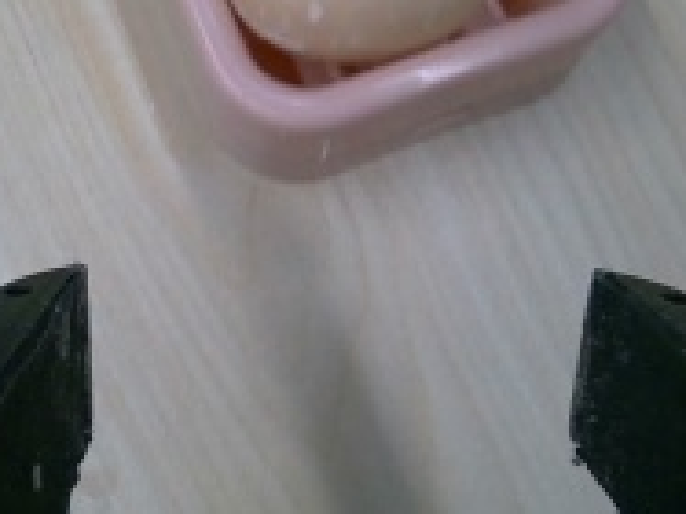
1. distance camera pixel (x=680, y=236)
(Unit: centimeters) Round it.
approximately 18 centimeters
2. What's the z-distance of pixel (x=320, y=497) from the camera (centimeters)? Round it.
approximately 17 centimeters
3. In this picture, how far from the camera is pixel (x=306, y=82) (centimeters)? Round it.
approximately 15 centimeters
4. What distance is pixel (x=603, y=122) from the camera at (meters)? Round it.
approximately 0.18 meters
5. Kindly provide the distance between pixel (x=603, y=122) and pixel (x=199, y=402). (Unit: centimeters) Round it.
approximately 11 centimeters
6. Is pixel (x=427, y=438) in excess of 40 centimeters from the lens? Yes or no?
no
